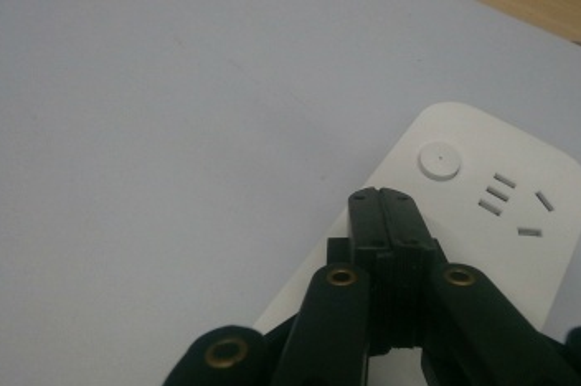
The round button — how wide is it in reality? Maybe 0.6 in.
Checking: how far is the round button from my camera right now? About 4.9 in from the camera.
